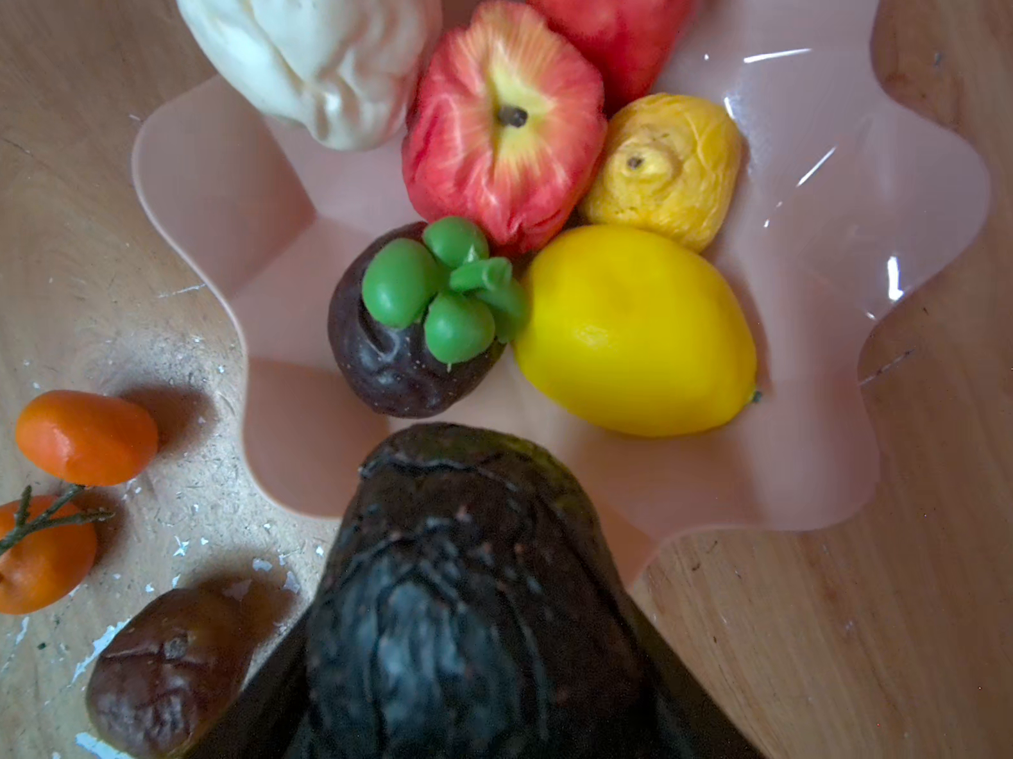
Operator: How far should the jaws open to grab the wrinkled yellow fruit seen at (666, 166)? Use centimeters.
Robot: Approx. 4.5 centimeters.
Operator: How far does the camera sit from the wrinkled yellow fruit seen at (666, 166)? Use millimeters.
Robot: Approx. 137 millimeters.
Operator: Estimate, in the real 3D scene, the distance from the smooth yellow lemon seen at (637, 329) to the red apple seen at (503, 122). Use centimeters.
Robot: Approx. 6.9 centimeters.
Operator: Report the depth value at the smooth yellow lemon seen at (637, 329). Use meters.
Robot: Approx. 0.128 meters.
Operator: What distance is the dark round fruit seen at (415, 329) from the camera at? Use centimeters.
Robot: Approx. 12.5 centimeters.
